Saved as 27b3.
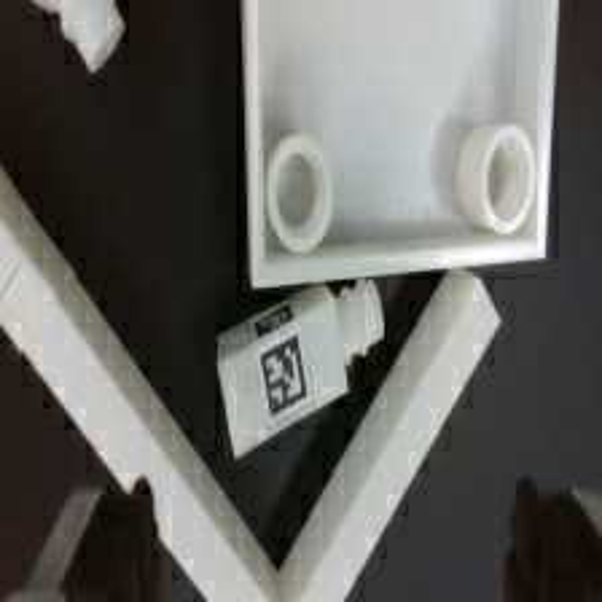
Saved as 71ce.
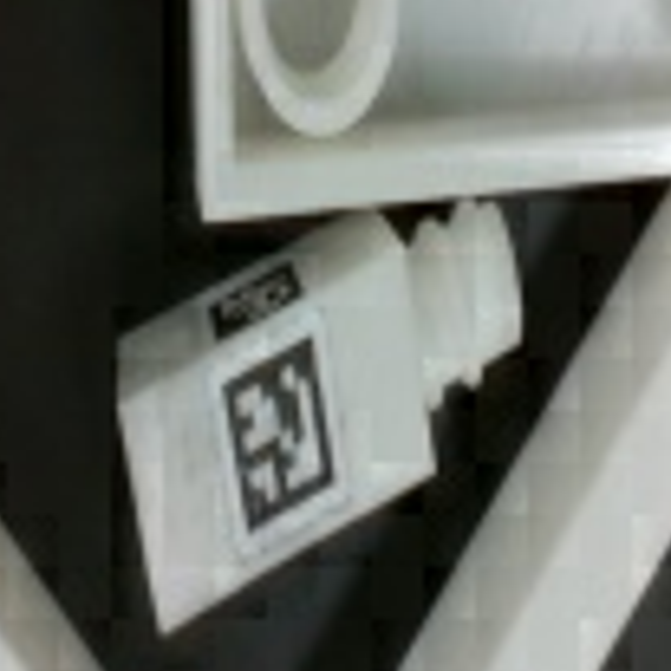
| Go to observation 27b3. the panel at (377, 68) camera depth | 23.7 cm |
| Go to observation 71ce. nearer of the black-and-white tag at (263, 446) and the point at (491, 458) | The black-and-white tag at (263, 446) |
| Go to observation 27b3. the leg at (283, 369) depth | 21.7 cm |
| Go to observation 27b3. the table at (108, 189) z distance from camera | 21.8 cm |
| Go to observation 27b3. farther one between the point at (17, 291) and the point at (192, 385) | The point at (192, 385) |
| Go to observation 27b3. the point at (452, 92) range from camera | 24.8 cm |
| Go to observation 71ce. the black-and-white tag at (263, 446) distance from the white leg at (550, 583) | 7.0 cm |
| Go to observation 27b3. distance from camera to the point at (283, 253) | 22.8 cm |
